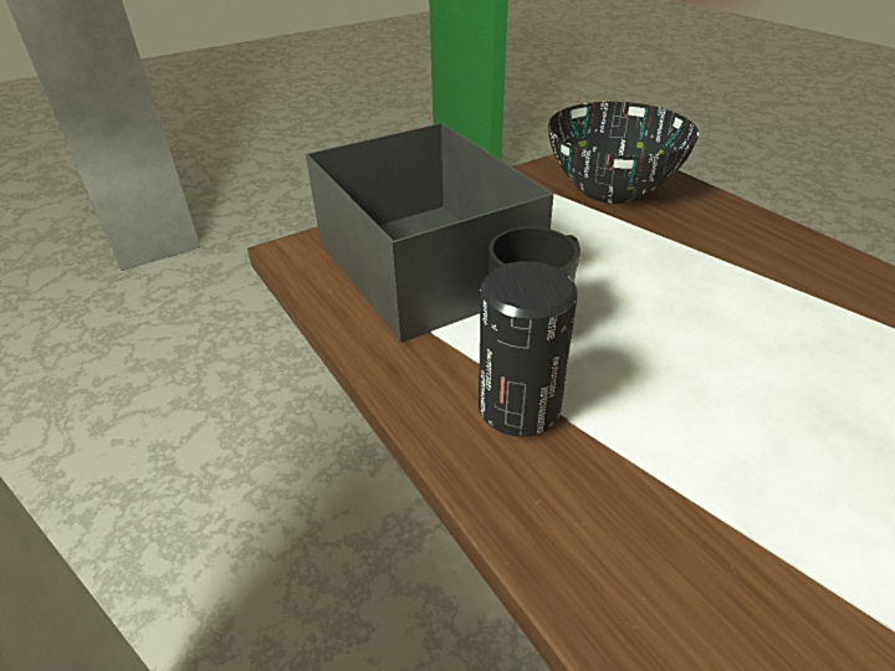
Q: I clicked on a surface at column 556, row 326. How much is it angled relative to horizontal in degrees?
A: 90
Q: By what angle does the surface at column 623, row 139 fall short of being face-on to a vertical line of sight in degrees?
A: 57
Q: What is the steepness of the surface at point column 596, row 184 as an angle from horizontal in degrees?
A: 56
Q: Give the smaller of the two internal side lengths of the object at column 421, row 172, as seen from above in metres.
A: 0.158
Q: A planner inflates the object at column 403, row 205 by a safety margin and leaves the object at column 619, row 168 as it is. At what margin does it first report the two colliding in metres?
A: 0.121
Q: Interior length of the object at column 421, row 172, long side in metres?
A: 0.203
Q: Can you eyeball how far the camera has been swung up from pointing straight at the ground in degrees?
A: 50
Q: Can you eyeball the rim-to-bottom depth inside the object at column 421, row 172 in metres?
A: 0.104
